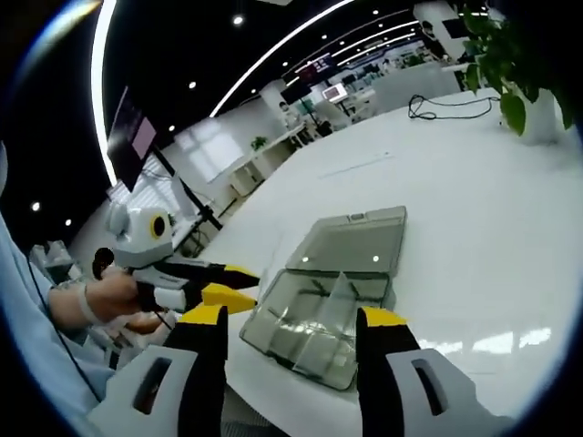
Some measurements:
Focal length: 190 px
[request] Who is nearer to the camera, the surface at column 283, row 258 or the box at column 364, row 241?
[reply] the box at column 364, row 241
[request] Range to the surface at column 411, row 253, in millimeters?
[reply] 210 millimeters
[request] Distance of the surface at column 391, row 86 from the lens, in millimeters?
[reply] 752 millimeters
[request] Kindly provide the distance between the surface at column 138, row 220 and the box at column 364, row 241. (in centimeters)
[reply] 27.5 centimeters
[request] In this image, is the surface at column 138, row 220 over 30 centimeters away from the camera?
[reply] nope
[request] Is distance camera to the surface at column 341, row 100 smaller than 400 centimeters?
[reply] yep
